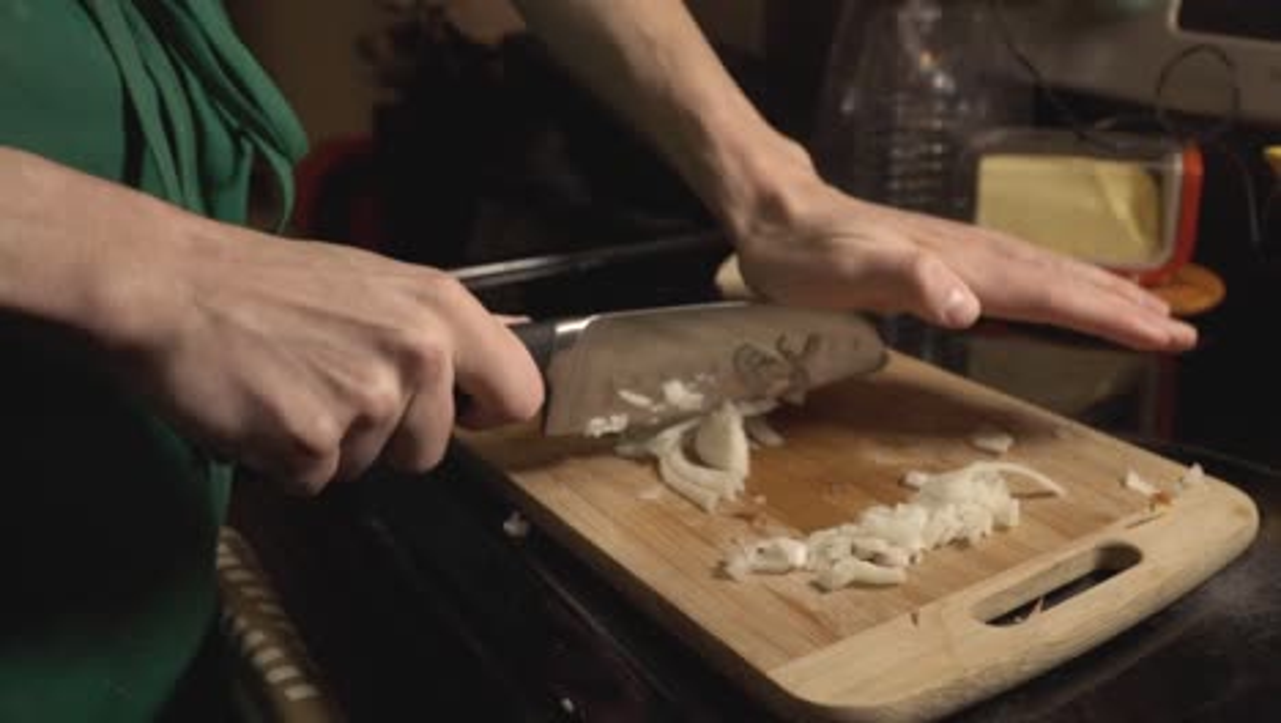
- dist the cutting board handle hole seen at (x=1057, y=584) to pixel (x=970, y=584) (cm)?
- 4.9 centimetres
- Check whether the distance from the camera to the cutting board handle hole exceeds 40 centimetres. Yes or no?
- Yes
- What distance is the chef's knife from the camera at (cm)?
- 103.9 centimetres
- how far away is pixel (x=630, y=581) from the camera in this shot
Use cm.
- 90.4 centimetres
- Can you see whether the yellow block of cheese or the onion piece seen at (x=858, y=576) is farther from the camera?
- The yellow block of cheese
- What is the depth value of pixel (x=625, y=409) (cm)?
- 102.3 centimetres
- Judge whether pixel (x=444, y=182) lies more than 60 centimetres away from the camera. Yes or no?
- Yes
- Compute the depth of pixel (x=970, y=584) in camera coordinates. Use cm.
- 89.6 centimetres
